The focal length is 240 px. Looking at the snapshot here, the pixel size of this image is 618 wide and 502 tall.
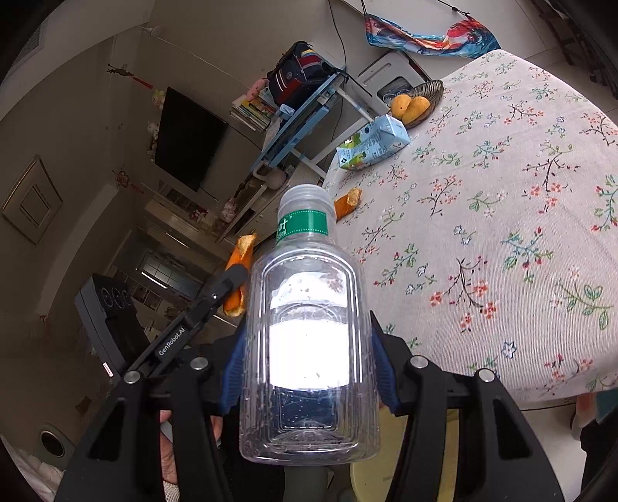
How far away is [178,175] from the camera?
2.393 meters

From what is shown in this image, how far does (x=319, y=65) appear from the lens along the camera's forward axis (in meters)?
0.852

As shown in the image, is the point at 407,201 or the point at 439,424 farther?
the point at 407,201

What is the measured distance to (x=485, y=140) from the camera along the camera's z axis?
168 mm

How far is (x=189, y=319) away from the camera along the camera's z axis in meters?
0.159

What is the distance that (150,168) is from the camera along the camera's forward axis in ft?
7.936

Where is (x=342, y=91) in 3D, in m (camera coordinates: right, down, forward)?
(0.188, -0.933, 1.075)

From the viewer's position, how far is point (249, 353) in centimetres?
8.7

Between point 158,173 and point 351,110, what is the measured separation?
2.541 m

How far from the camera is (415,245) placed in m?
0.194

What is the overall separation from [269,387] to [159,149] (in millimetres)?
2858

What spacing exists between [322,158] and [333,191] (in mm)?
1410

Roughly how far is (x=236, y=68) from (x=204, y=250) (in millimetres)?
3409

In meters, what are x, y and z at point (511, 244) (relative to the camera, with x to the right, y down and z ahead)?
(0.131, -0.010, 0.112)

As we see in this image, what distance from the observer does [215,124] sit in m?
1.675

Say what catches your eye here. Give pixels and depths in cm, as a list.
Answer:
- empty bottle [307, 328]: 9.1 cm

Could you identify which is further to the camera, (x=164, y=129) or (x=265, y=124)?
(x=164, y=129)

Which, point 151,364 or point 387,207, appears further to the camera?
point 387,207
